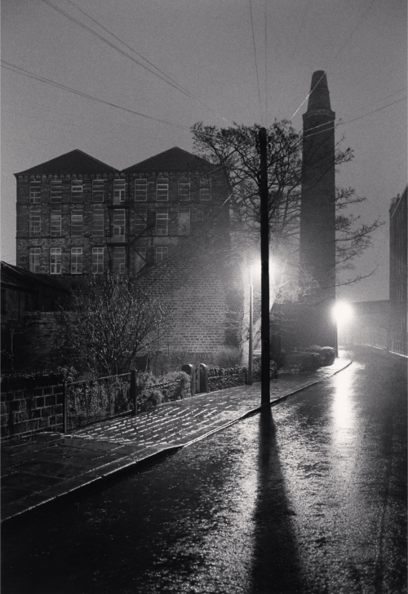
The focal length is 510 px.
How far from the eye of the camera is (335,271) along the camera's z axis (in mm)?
26516

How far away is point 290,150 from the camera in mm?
24875

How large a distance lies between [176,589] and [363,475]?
3.60 meters

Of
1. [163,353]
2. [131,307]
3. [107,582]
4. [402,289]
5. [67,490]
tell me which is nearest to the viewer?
[107,582]

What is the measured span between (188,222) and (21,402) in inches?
1827

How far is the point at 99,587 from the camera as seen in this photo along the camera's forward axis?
133 inches

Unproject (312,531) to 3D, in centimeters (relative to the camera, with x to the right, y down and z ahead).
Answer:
(93, 202, 435)

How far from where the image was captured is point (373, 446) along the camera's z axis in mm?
8000

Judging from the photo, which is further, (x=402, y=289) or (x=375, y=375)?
(x=402, y=289)

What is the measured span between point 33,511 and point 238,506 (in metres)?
1.96

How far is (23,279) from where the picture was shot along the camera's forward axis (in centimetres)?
3603

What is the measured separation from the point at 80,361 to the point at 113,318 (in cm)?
439

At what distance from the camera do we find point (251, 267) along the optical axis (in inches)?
679

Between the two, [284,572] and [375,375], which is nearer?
[284,572]

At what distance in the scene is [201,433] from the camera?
896cm

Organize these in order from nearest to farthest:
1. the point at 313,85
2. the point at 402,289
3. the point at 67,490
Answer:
the point at 67,490 < the point at 313,85 < the point at 402,289

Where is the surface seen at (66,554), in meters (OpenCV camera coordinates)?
(-1.05, 1.98, 3.89)

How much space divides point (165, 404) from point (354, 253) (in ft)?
55.7

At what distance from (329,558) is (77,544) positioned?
1971mm

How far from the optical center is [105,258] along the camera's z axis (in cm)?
5388

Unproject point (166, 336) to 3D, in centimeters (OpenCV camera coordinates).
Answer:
(-171, 184, 2330)

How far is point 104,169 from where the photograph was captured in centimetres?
5538

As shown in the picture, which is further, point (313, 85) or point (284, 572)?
point (313, 85)
